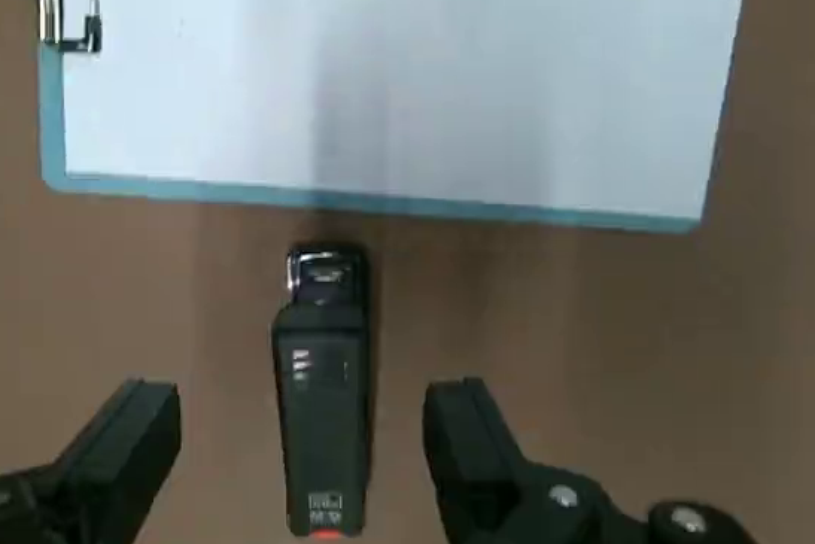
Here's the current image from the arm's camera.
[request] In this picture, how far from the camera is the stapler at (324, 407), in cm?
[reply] 20.9 cm
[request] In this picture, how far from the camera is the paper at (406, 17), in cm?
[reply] 25.2 cm
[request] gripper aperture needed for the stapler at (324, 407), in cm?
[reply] 3.4 cm
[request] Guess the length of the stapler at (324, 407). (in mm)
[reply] 124 mm
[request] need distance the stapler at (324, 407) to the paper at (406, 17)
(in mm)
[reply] 166 mm
